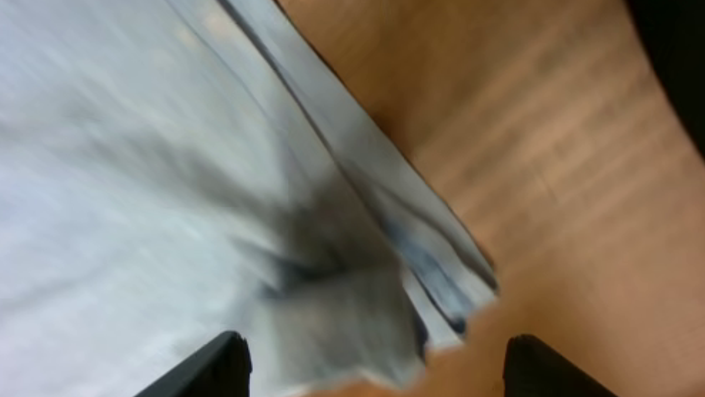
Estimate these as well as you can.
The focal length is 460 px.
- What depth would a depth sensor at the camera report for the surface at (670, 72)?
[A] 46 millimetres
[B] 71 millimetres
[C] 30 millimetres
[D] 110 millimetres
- D
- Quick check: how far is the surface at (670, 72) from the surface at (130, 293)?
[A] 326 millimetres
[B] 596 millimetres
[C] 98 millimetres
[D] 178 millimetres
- D
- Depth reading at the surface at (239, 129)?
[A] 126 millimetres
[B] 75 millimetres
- A
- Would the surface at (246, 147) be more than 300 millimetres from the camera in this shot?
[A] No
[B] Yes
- A
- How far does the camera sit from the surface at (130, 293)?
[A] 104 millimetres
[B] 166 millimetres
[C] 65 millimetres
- B
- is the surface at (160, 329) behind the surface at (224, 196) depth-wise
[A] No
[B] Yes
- B
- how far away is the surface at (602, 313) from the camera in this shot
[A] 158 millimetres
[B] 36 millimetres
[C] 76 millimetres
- A
